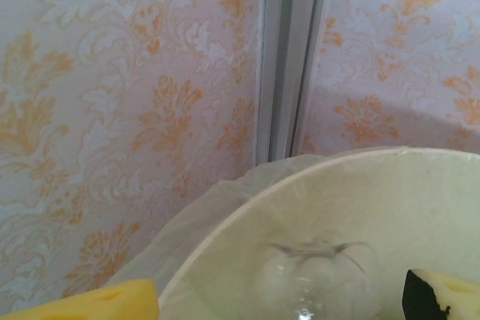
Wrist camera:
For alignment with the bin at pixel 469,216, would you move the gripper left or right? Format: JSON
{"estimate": "right"}

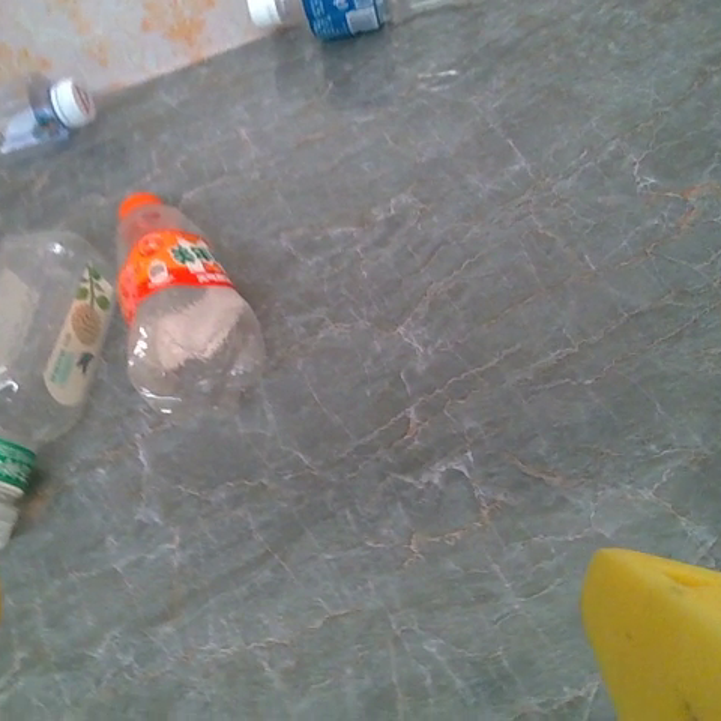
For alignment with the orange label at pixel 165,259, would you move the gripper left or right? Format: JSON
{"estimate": "left"}

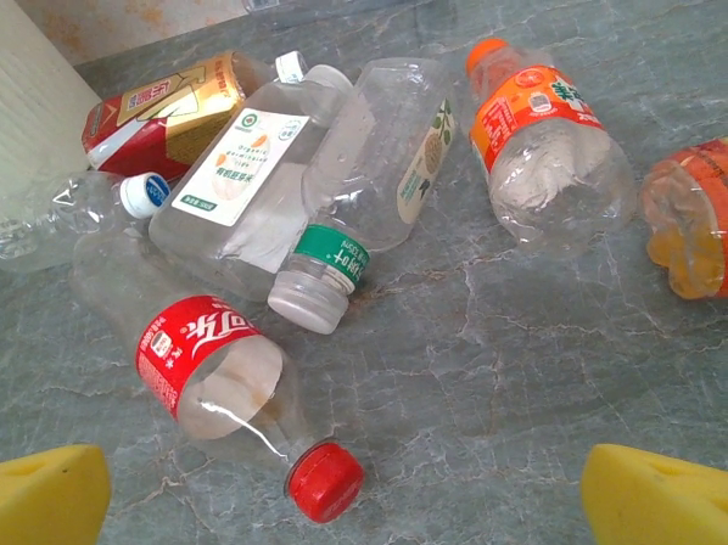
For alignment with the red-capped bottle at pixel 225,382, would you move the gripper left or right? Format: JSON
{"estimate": "left"}

